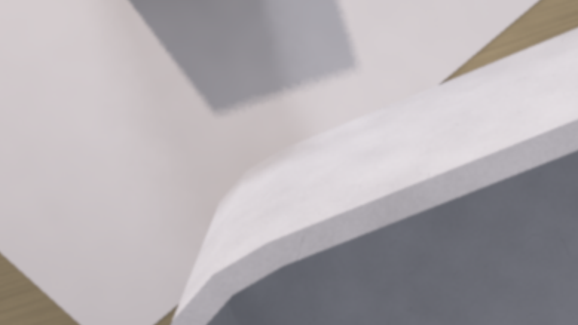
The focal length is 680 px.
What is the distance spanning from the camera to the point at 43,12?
222mm

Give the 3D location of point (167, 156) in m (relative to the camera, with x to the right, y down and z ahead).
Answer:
(-0.041, -0.002, 0.232)

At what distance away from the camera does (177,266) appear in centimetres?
24.2

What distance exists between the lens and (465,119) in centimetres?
17.2

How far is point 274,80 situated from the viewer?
0.738 ft

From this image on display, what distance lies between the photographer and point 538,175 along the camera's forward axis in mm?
228

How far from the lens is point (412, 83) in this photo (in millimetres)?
224

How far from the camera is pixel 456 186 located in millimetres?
142

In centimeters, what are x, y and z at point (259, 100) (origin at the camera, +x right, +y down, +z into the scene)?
(-1.0, -2.1, 22.7)

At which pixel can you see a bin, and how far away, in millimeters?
(531, 269), 236 millimeters

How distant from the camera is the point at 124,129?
230 mm
